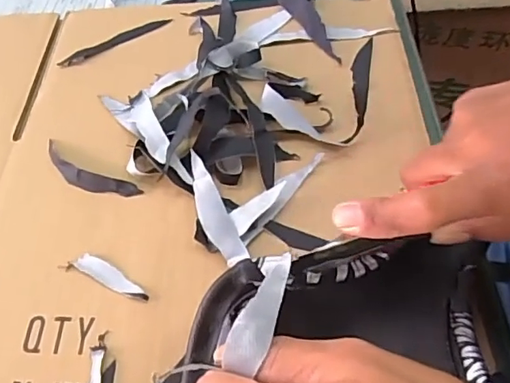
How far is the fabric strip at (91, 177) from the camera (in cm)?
35.0
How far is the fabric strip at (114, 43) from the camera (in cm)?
43.6
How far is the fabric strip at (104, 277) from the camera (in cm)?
30.2
